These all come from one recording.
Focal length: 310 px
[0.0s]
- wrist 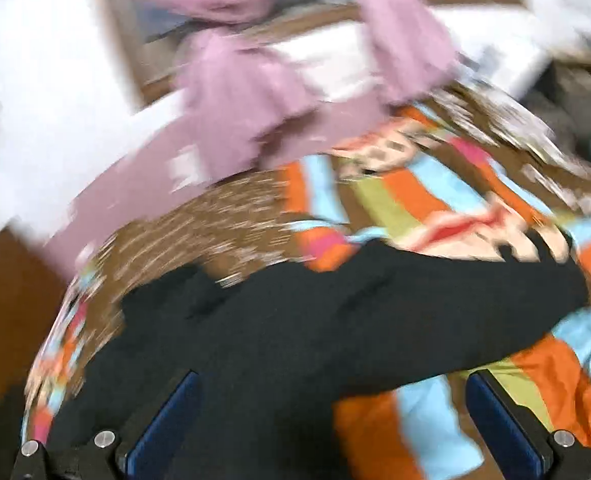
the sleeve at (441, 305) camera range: 336 millimeters.
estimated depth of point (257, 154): 1154 millimeters.
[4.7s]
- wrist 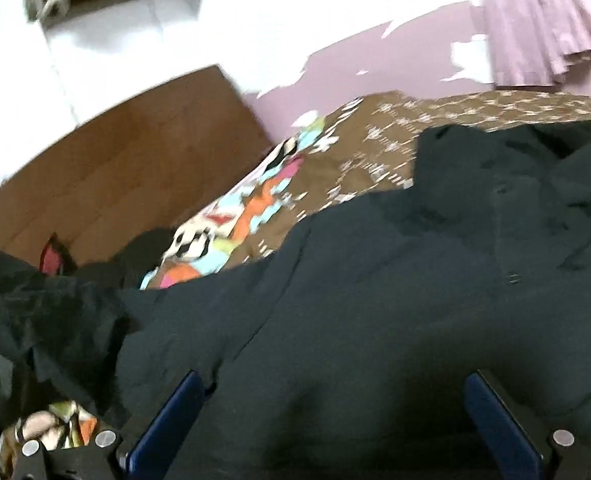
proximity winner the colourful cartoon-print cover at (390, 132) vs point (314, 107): The colourful cartoon-print cover at (390, 132).
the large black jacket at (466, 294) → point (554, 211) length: 130 millimeters.
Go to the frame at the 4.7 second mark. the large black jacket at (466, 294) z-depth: 178 millimeters.
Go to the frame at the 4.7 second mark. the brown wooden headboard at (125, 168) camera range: 868 millimeters.
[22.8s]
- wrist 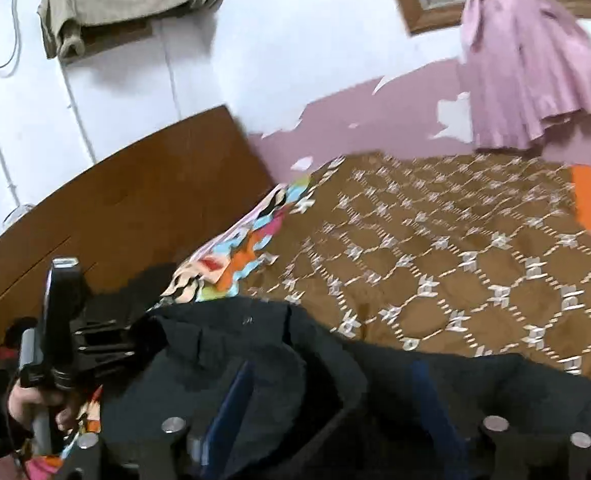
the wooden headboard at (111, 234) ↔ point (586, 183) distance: 1388 millimeters.
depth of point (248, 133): 1475 millimeters.
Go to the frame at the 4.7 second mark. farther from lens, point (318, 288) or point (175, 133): Point (175, 133).
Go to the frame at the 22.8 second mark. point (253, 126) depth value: 1428 millimeters.
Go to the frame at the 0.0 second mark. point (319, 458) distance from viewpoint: 245 millimeters.
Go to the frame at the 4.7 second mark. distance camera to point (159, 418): 77 millimeters.
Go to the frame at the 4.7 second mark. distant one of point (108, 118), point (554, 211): Point (108, 118).
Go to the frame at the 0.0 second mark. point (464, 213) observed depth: 571 millimeters.
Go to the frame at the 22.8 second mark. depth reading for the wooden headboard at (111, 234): 953 millimeters.
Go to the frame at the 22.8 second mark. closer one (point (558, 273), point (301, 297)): Point (558, 273).
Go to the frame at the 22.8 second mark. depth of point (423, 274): 427 millimeters.
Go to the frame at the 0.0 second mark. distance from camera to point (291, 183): 932 millimeters.
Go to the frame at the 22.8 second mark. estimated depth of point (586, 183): 478 millimeters.
